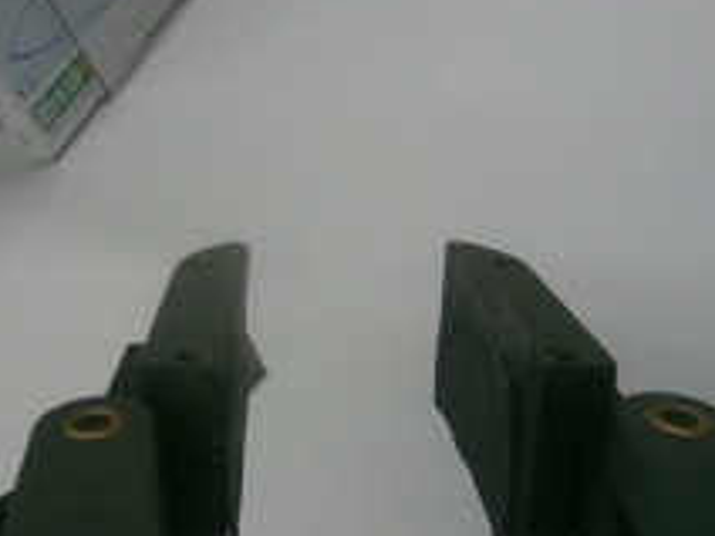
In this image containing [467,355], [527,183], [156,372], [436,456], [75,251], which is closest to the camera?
[156,372]

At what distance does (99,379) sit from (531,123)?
0.566 ft

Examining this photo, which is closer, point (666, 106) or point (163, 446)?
point (163, 446)

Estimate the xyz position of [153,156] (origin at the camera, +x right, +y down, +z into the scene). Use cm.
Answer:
(-9.2, -5.0, 32.1)

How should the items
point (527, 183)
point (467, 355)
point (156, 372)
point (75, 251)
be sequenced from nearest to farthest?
point (156, 372) → point (467, 355) → point (527, 183) → point (75, 251)

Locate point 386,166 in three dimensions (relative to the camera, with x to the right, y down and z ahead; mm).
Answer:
(10, -37, 269)

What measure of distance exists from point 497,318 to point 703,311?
131 millimetres

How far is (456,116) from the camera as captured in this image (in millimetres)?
275

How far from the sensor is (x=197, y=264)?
99 mm

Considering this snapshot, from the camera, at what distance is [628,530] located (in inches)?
2.84

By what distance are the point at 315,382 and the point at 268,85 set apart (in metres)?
0.166

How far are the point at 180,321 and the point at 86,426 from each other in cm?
1.7

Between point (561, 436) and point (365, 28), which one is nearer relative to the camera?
point (561, 436)

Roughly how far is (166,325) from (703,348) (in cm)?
15.1

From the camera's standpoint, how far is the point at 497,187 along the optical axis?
245 mm

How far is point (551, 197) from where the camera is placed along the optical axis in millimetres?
235

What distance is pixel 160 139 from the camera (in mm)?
329

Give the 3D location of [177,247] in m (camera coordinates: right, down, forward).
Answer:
(-0.070, -0.008, 0.276)

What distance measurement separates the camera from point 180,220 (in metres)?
0.286

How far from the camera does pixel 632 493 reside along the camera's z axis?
0.227 feet

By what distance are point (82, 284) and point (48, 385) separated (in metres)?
0.046

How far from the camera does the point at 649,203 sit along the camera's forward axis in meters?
0.223

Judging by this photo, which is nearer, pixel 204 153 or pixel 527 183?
pixel 527 183
